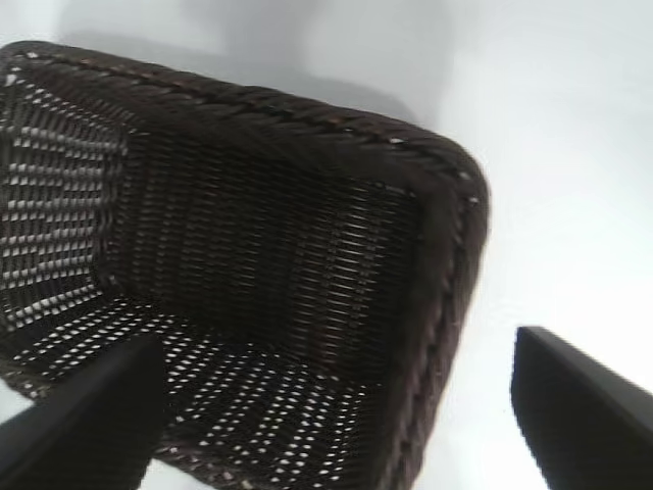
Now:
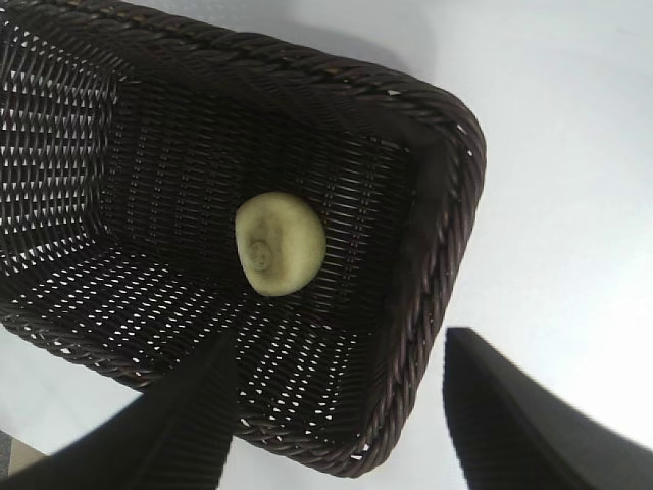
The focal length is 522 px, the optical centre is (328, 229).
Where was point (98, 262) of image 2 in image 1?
[102, 315]
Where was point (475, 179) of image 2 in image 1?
[480, 225]
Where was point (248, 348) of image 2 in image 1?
[252, 403]
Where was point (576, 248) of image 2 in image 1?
[590, 295]
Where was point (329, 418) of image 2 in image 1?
[335, 478]
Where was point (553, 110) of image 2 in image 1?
[558, 156]
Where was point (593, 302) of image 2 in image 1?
[610, 352]
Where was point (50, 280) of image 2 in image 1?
[53, 334]
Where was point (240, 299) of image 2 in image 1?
[245, 350]
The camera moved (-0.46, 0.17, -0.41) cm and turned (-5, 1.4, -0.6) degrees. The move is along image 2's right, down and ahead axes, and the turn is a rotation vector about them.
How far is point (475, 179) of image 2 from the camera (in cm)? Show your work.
Same point in image 1: (480, 225)
Lens distortion: small
Corrected for the turn = (480, 225) rotated by (5, -1.4, 0.6) degrees = (467, 181)
Disparity in x = 467 - 475 = -8 px, too small to triangulate
Depth by eye ≈ 23.3 cm
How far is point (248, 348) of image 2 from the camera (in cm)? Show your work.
Same point in image 1: (252, 403)
Lens distortion: small
Corrected for the turn = (252, 403) rotated by (5, -1.4, 0.6) degrees = (239, 353)
Disparity in x = 239 - 248 = -9 px, too small to triangulate
Depth by eye ≈ 33.9 cm
